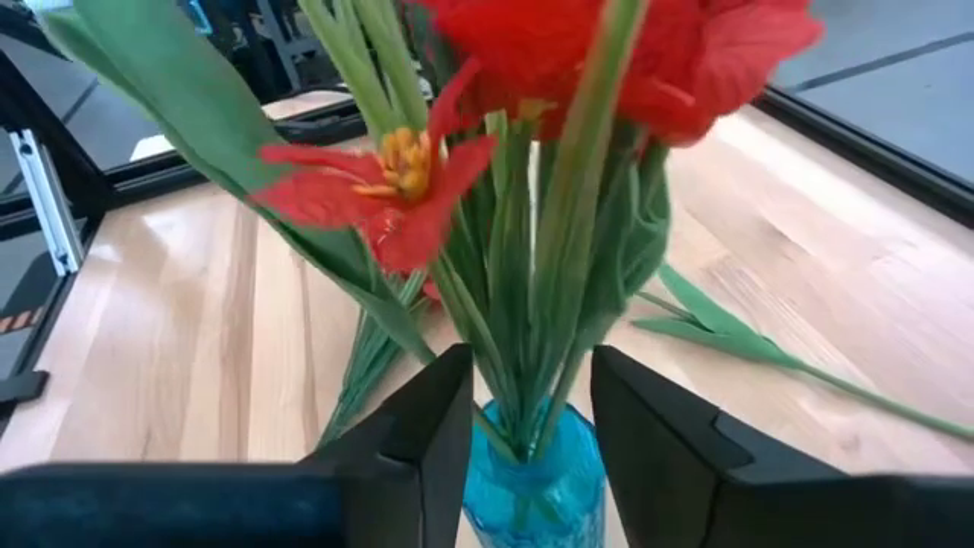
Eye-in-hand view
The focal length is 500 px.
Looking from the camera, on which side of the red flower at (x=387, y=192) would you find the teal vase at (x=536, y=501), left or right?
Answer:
Right.
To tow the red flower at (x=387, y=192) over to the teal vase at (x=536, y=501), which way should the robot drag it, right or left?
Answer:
Right.
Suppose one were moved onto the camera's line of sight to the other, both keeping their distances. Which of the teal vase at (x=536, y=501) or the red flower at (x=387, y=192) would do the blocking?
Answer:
The red flower.
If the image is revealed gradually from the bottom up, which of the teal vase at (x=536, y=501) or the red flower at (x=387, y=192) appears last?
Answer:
The red flower.
